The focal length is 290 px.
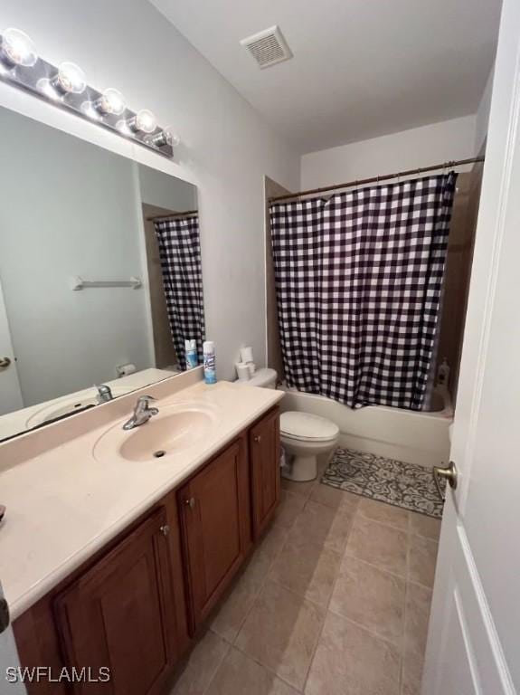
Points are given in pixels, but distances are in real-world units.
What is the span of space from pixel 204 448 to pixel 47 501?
44 centimetres

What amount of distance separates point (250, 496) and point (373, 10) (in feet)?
7.36

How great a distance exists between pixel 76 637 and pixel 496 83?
1491 mm

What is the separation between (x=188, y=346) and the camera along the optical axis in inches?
61.5

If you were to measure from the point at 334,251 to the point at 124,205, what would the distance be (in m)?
1.42

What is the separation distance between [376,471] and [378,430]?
295 mm

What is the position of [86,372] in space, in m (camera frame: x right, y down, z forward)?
(-0.68, 0.10, 1.12)

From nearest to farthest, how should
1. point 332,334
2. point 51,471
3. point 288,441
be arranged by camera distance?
1. point 51,471
2. point 288,441
3. point 332,334

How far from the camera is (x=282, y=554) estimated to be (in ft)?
4.85

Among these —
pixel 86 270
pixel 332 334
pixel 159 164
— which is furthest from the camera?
pixel 332 334

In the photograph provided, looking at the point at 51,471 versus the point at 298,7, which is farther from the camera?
the point at 298,7

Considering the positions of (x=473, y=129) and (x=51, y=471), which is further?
(x=473, y=129)

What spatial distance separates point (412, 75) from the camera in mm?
1659

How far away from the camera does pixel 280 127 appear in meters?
2.13

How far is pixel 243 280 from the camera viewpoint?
6.52 ft

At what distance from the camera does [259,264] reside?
2156mm

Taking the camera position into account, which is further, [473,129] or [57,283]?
[473,129]

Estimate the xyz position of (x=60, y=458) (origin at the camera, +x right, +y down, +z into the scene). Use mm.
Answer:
(-648, 359, 928)

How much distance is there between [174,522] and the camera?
88 cm

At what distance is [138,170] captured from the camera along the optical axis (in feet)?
4.09

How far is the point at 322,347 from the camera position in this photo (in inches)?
89.4

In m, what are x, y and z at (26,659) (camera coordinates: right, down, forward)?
(-0.45, 0.60, 0.55)

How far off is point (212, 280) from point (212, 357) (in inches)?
18.1
